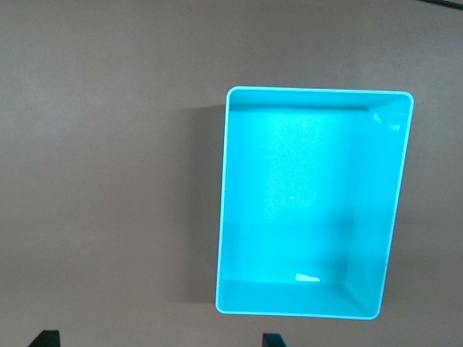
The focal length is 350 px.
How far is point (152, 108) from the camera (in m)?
0.549
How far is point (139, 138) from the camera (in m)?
0.559
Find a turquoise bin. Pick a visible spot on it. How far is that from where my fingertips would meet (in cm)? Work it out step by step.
Where the fingertips would meet: at (164, 339), depth ~ 16.4 cm
Turquoise bin: at (314, 161), depth ~ 55.6 cm
Forward = object depth - fingertip depth = 55.6 - 16.4 = 39.2 cm
Right of the fingertips ~ 21.7 cm
Down from the fingertips ~ -14.5 cm
Straight-line distance = sqrt(forward**2 + right**2 + down**2) = sqrt(39.2**2 + 21.7**2 + (-14.5)**2) = 47.1 cm
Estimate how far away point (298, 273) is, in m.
0.598
